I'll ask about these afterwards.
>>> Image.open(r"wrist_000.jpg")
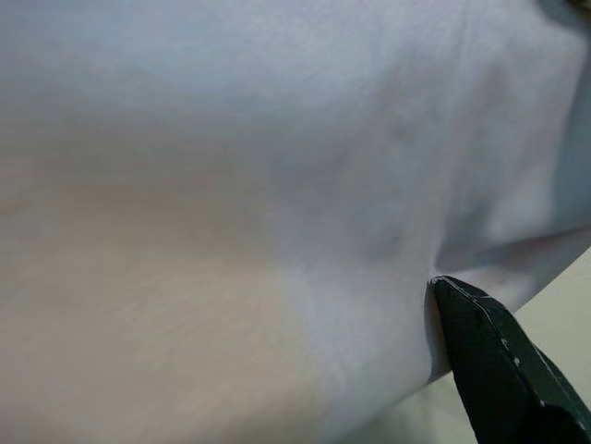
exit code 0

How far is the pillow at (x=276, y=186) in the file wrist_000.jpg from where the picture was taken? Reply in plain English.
The photo places the pillow at (x=276, y=186) in the file wrist_000.jpg at a depth of 6.5 cm.
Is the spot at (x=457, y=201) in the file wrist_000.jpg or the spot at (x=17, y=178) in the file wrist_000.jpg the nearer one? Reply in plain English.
Comparing how far the spot at (x=457, y=201) in the file wrist_000.jpg and the spot at (x=17, y=178) in the file wrist_000.jpg are from the camera, the nearer is the spot at (x=17, y=178) in the file wrist_000.jpg.
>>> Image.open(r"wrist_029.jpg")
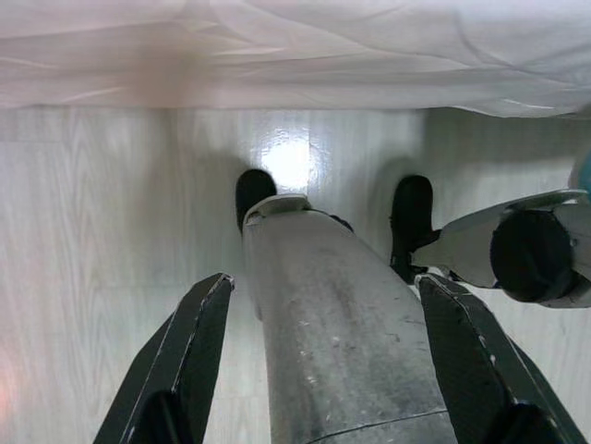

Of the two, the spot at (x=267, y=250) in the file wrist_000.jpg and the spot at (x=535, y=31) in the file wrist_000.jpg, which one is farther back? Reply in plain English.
Of the spot at (x=267, y=250) in the file wrist_000.jpg and the spot at (x=535, y=31) in the file wrist_000.jpg, the one sitting further away is the spot at (x=535, y=31) in the file wrist_000.jpg.
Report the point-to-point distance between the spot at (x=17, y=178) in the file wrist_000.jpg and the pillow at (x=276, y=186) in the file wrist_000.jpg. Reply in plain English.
The Euclidean distance from the spot at (x=17, y=178) in the file wrist_000.jpg to the pillow at (x=276, y=186) in the file wrist_000.jpg measures 5.0 cm.
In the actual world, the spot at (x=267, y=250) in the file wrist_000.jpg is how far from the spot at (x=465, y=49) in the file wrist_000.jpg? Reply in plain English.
distance from the spot at (x=267, y=250) in the file wrist_000.jpg to the spot at (x=465, y=49) in the file wrist_000.jpg is roughly 6.3 cm
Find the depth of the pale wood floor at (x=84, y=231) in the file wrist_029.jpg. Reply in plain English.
The z-distance from the camera to the pale wood floor at (x=84, y=231) in the file wrist_029.jpg is 60.1 cm.
